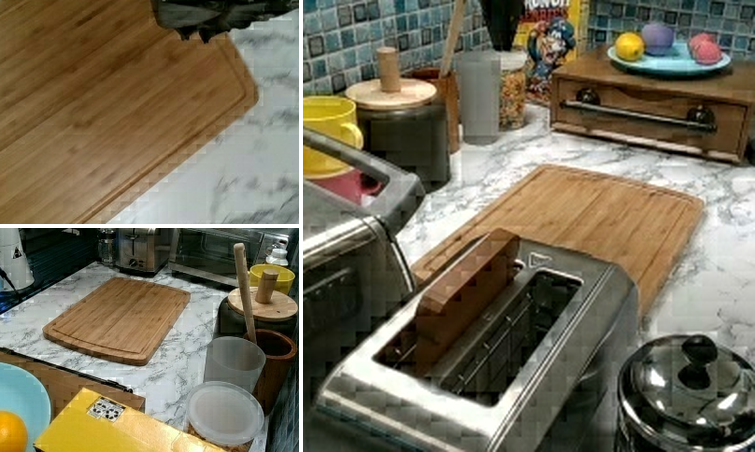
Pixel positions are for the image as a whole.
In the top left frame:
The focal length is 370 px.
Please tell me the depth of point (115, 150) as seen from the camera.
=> 43.1 centimeters
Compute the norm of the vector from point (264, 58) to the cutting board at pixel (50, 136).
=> 29.1 centimeters
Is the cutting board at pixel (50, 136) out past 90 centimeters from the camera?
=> no
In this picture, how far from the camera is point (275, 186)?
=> 46.4 centimeters
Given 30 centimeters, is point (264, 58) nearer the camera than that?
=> no
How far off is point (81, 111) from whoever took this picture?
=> 43.5 centimeters
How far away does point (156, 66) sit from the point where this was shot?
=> 45.5 centimeters
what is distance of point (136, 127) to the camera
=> 43.9 centimeters
